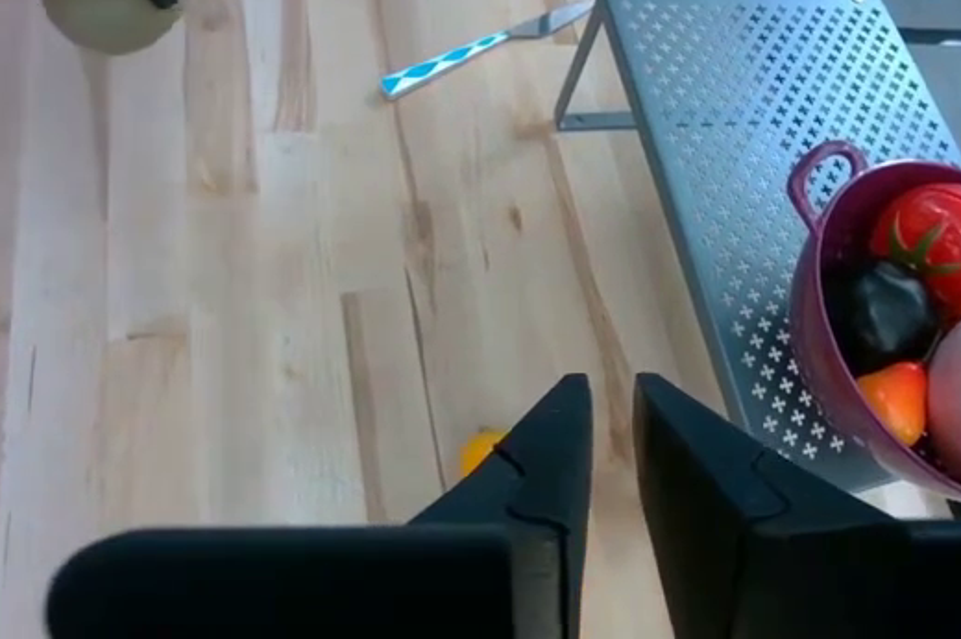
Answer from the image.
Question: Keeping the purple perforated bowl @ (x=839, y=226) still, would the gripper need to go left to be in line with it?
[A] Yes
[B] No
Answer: [B] No

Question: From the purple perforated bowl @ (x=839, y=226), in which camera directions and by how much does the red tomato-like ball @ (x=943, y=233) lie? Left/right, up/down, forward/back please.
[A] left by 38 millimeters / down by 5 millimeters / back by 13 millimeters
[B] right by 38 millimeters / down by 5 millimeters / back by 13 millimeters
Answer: [B] right by 38 millimeters / down by 5 millimeters / back by 13 millimeters

